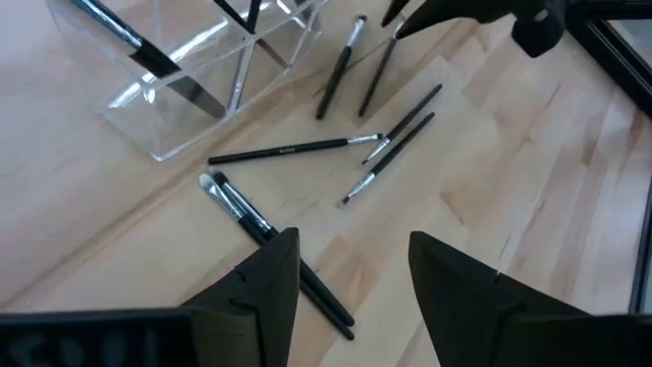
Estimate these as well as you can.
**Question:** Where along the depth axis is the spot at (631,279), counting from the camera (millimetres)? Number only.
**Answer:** 350

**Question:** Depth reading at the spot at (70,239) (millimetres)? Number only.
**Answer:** 172

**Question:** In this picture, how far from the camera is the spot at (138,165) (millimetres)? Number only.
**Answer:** 197

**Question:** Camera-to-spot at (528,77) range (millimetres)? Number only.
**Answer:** 406

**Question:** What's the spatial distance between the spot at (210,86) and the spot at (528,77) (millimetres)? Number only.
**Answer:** 380

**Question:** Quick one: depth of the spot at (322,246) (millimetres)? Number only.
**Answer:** 226

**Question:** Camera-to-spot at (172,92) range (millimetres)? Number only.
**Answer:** 220

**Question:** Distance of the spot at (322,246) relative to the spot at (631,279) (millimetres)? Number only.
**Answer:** 356

